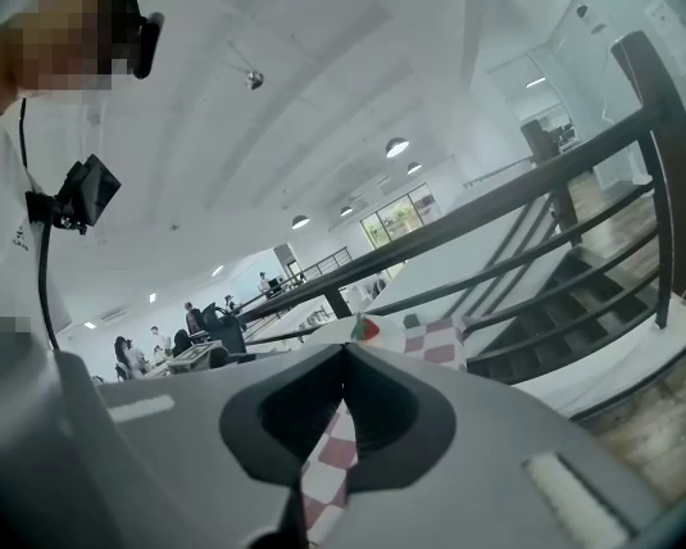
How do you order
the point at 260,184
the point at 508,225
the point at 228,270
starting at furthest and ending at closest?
the point at 228,270, the point at 260,184, the point at 508,225

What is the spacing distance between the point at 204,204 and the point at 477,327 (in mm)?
5663

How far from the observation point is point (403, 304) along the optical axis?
0.747 meters

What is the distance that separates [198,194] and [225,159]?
1.172 m

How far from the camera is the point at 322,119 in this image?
338.6 cm

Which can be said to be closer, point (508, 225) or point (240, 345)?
point (240, 345)

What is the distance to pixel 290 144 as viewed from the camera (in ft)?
12.161

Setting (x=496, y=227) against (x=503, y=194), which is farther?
(x=496, y=227)

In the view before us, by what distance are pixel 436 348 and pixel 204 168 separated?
4663 millimetres

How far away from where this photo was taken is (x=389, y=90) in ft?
10.155

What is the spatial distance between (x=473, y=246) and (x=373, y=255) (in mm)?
1851

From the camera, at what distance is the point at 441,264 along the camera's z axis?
7.014 feet

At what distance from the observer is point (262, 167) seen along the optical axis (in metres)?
3.992

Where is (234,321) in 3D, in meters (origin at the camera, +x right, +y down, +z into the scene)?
(-0.724, 0.321, 1.196)

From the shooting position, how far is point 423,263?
88.86 inches

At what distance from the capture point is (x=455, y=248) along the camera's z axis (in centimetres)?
205.2

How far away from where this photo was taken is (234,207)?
481.1cm

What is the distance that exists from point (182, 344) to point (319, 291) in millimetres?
3018

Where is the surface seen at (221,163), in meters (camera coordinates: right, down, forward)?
(-2.544, -2.239, 3.251)

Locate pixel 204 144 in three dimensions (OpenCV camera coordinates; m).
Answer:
(-2.497, -2.257, 2.580)

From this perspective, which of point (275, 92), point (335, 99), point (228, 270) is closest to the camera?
point (275, 92)

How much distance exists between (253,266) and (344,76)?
5563 millimetres

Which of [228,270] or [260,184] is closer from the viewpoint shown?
[260,184]
